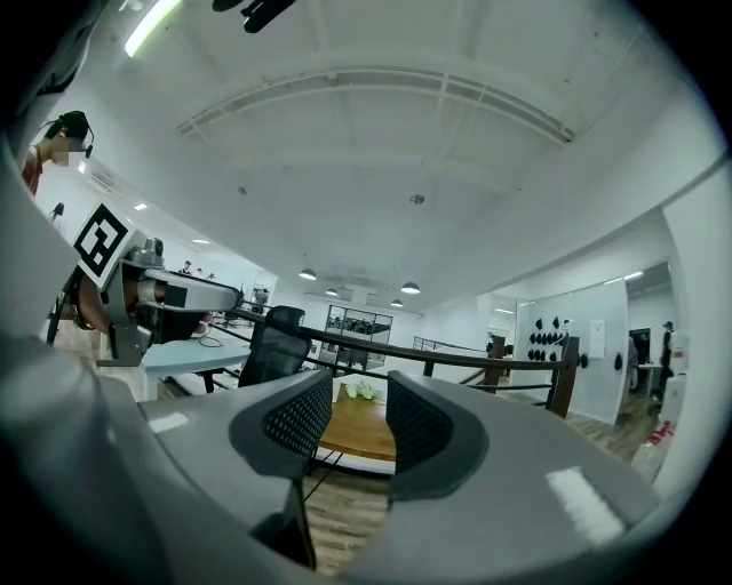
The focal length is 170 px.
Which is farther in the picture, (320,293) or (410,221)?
(320,293)

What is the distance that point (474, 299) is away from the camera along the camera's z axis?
3883 mm

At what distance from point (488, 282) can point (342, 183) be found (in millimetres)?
3266

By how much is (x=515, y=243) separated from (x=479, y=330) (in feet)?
7.285

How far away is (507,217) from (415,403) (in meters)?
3.530

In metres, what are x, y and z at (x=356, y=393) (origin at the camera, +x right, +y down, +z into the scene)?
(-0.038, 0.608, 0.893)

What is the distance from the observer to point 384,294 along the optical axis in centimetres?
705.3

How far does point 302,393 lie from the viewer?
7.2 centimetres

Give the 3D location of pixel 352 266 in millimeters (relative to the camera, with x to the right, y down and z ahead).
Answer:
(-332, -666, 5649)

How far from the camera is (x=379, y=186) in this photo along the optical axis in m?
2.857

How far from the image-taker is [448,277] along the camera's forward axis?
4.451m

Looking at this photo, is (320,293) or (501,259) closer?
(501,259)

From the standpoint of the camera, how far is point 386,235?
159.98 inches

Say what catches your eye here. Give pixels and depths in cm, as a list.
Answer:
- table [357,429]: 57.8 cm

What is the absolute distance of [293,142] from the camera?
2.170m

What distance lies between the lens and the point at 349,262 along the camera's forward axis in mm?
5382

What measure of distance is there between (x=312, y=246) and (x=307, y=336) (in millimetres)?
4183

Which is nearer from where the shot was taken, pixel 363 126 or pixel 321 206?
pixel 363 126
